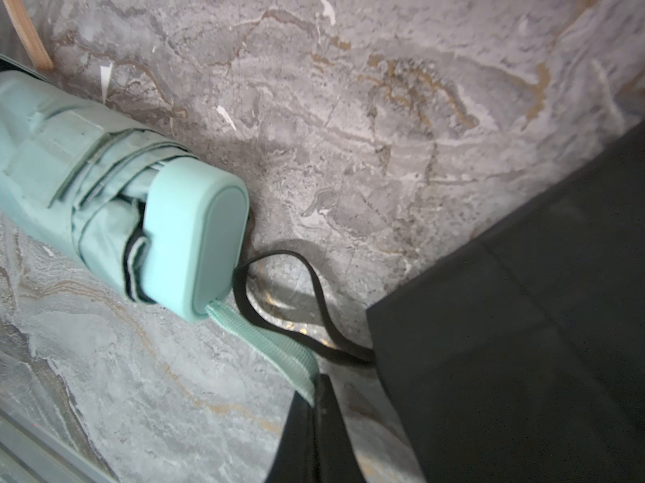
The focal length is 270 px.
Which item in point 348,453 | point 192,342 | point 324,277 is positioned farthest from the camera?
point 192,342

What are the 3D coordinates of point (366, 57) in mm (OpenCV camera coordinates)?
(16, -61, 96)

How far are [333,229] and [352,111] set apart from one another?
0.135 ft

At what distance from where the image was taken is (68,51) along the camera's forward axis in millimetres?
154

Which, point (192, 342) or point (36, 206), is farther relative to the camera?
point (192, 342)

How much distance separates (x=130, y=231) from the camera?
88 millimetres

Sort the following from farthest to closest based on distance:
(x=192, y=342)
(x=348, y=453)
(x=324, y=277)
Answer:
(x=192, y=342), (x=324, y=277), (x=348, y=453)

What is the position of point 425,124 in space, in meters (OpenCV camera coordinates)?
(0.034, -0.037, 0.091)

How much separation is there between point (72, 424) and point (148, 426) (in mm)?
78

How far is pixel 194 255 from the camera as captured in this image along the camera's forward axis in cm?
8.7

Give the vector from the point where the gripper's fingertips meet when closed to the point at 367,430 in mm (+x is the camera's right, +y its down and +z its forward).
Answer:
(19, 20, 11)

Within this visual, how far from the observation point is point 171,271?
0.09 m

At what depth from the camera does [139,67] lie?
0.14 metres

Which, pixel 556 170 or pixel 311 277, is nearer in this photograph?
pixel 556 170

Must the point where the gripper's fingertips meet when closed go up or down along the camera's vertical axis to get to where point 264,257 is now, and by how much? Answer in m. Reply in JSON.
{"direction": "up", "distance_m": 0.043}

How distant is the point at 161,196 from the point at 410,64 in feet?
0.30

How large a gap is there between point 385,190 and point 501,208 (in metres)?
0.04

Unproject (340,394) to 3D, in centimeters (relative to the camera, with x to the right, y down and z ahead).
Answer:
(0.7, 5.8, 11.0)

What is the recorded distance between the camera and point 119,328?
156 millimetres

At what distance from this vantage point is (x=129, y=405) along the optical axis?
0.519ft

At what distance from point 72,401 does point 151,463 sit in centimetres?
7.7

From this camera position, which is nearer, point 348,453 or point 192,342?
point 348,453

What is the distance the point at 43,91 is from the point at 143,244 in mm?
81

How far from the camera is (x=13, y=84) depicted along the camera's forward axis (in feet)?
0.35

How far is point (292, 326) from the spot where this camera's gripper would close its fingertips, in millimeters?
28

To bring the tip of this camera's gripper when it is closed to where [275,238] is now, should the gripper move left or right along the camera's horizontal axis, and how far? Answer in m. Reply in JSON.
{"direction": "left", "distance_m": 0.019}

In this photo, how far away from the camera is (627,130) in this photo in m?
0.07
